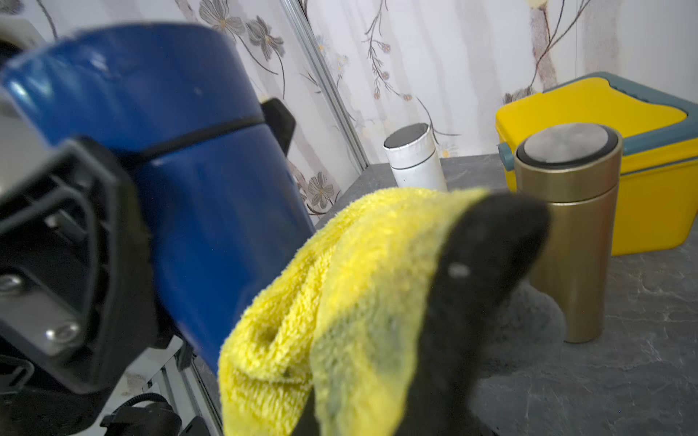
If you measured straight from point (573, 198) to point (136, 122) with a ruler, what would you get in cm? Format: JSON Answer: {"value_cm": 24.7}
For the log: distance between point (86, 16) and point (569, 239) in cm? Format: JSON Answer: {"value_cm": 79.2}
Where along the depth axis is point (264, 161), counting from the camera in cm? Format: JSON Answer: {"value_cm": 9.0}
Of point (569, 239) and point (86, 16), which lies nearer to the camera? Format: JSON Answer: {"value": "point (569, 239)"}
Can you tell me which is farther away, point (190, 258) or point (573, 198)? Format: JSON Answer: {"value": "point (573, 198)"}
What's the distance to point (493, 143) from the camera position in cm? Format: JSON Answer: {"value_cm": 62.2}
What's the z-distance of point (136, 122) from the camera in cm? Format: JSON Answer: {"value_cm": 6.8}
